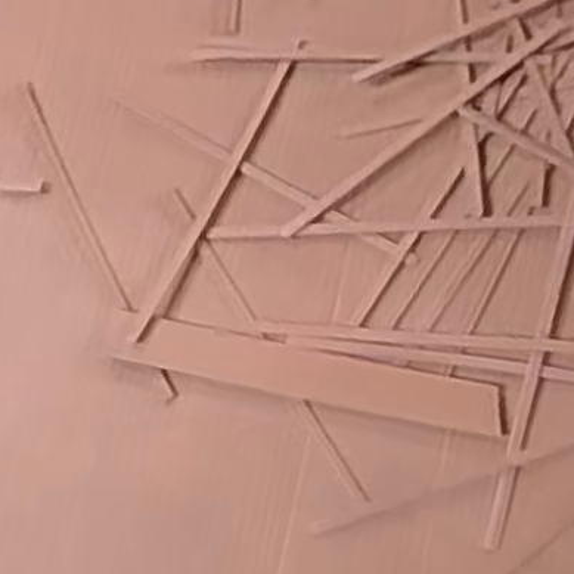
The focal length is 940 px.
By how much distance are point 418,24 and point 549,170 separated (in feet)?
0.442

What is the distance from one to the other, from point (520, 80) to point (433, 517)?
29.2 centimetres

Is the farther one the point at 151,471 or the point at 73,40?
the point at 73,40

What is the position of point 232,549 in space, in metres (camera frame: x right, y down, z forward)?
(-0.032, 0.156, 0.554)

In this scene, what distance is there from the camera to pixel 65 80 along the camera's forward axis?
631 mm

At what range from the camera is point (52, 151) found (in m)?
0.615

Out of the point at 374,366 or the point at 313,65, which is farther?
the point at 313,65

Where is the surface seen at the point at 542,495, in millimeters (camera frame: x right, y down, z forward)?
(150, 124, 575)

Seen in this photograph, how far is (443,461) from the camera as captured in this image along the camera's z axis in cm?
57.5

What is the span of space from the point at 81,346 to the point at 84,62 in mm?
198

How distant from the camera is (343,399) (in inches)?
22.87

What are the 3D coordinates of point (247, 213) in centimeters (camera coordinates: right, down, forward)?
(-2.7, -4.7, 61.6)

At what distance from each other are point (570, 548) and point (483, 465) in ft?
0.222

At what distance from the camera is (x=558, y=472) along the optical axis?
57.9 cm

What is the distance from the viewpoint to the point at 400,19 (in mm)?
670

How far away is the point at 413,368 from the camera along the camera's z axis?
23.29 inches

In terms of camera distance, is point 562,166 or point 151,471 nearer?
point 151,471

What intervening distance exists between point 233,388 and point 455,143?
8.55 inches

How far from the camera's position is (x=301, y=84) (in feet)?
2.121

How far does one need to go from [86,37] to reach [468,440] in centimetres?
36.4

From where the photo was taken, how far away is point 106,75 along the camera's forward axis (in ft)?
2.079
